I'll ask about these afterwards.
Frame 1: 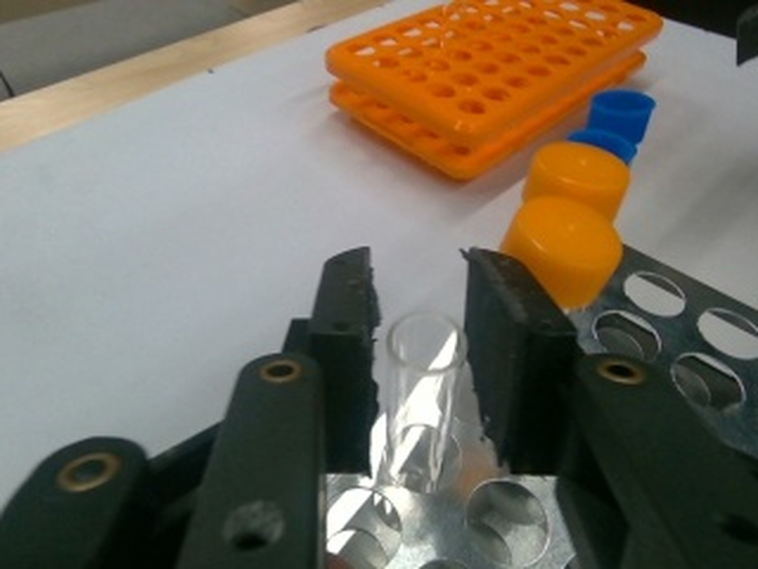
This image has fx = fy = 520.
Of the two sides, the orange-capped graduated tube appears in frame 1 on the right.
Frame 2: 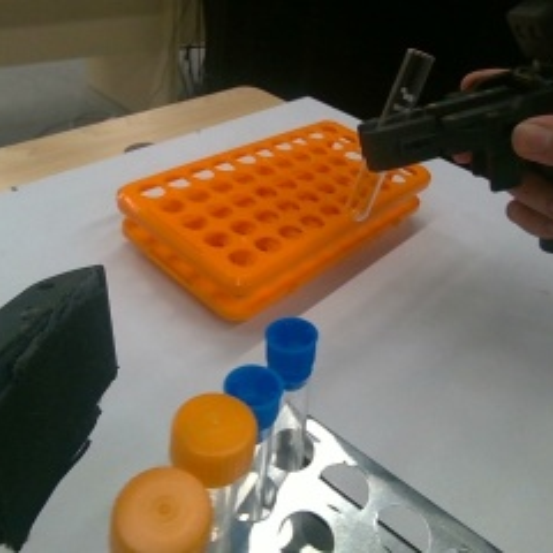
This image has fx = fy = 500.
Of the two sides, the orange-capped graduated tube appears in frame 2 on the left.
